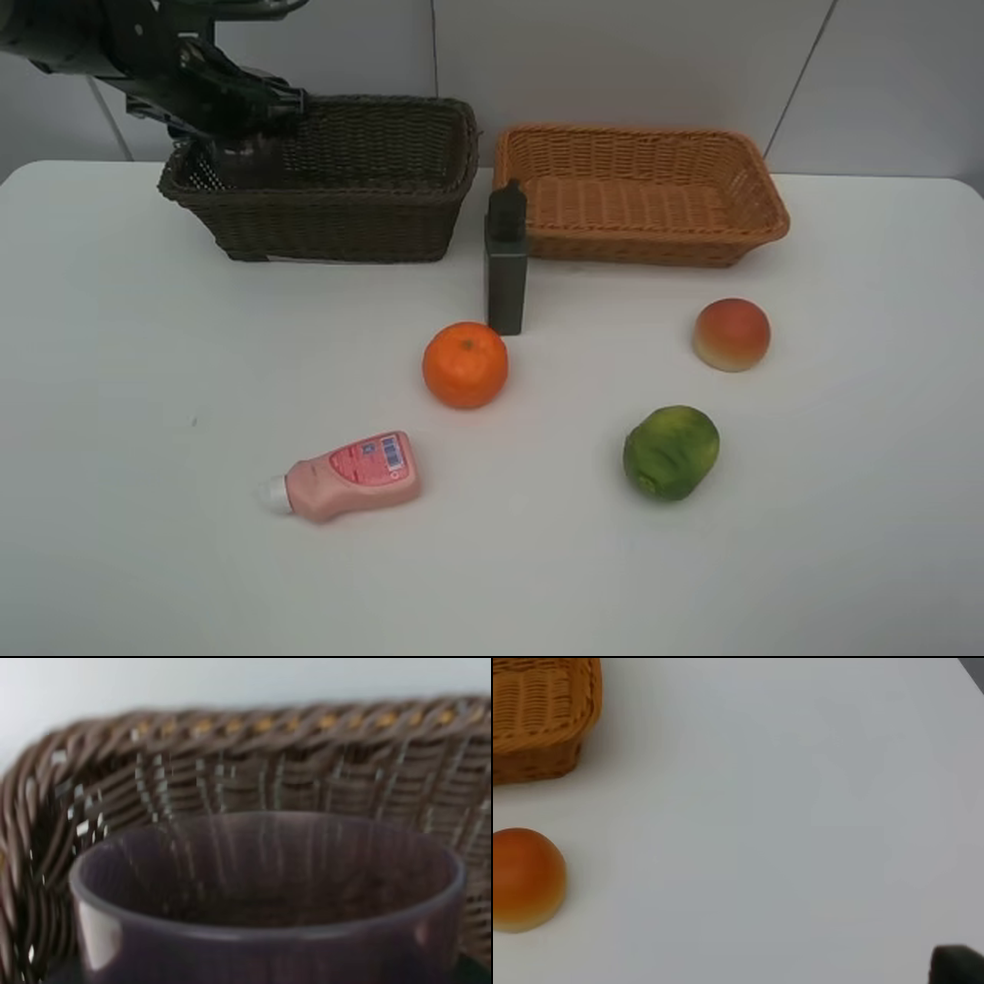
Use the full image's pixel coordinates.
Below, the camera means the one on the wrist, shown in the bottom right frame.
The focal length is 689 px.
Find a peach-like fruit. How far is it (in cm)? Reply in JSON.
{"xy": [512, 877], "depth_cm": 42.2}
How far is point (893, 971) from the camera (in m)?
0.406
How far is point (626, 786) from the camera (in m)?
0.530
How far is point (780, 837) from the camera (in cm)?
48.2
